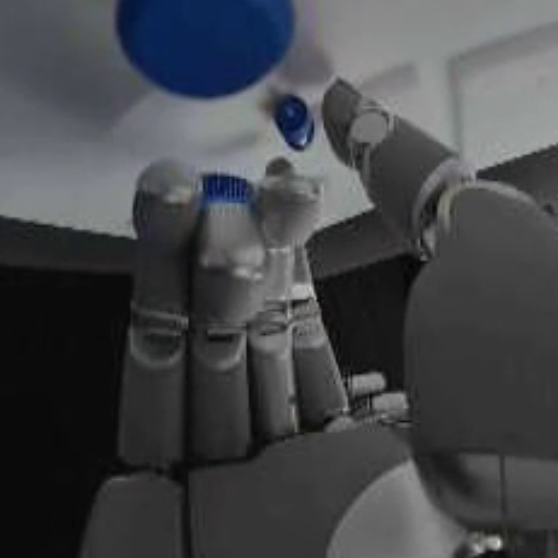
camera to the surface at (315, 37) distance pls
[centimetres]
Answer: That's 9.3 centimetres.
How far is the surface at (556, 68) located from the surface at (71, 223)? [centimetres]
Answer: It's about 27.7 centimetres.
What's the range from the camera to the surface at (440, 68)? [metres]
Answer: About 0.110 metres from the camera.
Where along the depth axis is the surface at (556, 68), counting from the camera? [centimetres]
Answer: Its depth is about 9.4 centimetres.
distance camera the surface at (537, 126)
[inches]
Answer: The depth is 6.0 inches.
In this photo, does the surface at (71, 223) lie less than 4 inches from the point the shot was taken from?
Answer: No
